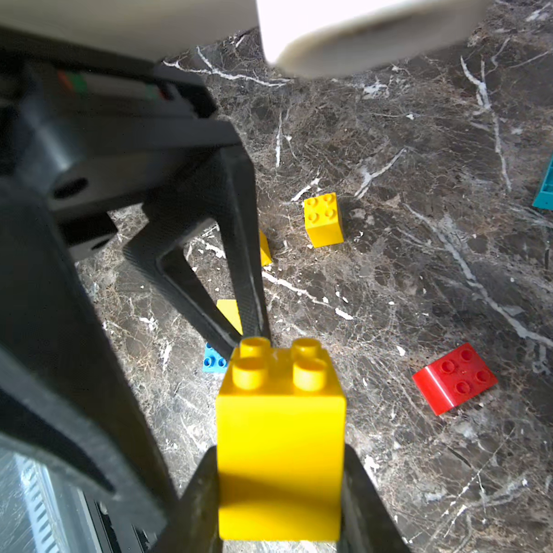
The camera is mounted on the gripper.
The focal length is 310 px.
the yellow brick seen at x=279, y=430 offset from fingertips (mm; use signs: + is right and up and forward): 1, 24, -9
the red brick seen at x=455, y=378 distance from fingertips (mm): 193
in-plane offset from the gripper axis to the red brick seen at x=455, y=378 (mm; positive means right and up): 134, -75
